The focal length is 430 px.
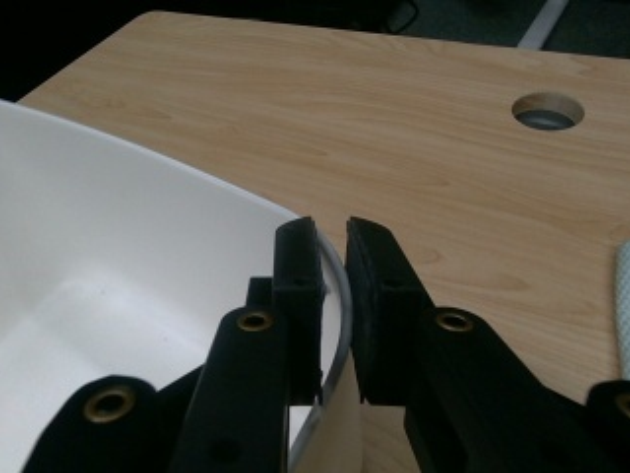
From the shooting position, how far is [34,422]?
0.735ft

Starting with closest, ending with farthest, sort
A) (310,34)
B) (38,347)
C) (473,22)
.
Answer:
(38,347) → (310,34) → (473,22)

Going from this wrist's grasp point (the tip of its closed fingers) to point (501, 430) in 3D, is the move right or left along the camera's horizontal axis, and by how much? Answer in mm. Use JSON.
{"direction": "right", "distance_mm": 20}

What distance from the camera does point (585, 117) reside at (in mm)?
333

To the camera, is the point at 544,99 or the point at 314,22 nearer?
the point at 544,99

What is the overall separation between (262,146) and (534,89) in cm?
23.0

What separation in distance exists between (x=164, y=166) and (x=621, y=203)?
0.276 metres

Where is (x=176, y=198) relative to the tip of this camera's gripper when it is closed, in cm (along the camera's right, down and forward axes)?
(-6.0, -2.3, 6.5)

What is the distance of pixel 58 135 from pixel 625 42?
170.5cm

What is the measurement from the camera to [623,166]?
11.76 inches

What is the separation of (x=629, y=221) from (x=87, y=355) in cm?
33.5

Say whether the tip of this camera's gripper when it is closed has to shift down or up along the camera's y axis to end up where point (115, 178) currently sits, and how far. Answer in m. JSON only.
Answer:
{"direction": "up", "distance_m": 0.033}

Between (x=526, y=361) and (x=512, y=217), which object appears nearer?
(x=526, y=361)

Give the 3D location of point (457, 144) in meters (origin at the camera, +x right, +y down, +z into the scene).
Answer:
(0.108, -0.070, 0.335)

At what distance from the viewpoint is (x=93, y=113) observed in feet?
1.476

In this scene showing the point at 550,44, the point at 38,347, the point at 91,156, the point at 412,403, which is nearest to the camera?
the point at 412,403

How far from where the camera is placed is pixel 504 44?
58.55 inches

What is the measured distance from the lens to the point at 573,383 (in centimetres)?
21.7

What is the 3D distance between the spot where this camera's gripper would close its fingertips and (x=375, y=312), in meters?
0.037

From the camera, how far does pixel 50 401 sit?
231mm

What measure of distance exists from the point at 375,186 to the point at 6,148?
0.233 m

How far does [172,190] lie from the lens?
17.6 centimetres

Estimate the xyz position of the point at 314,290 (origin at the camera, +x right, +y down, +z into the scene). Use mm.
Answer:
(0, 10, 76)

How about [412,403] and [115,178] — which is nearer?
[412,403]

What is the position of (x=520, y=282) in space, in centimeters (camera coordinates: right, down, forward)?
(11.8, 2.7, 25.5)

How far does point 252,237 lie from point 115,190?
0.269ft

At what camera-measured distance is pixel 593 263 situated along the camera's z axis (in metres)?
0.257
